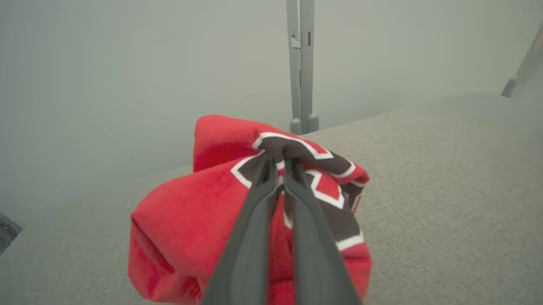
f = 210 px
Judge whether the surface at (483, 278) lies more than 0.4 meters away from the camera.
Nope.

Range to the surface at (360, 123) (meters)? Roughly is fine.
Its depth is about 0.43 meters.

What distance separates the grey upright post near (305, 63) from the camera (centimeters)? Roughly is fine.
It's about 61 centimeters away.

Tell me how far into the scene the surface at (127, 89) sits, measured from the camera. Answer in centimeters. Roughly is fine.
About 51 centimeters from the camera.

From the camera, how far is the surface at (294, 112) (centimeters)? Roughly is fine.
It's about 69 centimeters away.

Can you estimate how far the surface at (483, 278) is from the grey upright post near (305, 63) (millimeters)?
Close to 575 millimeters.

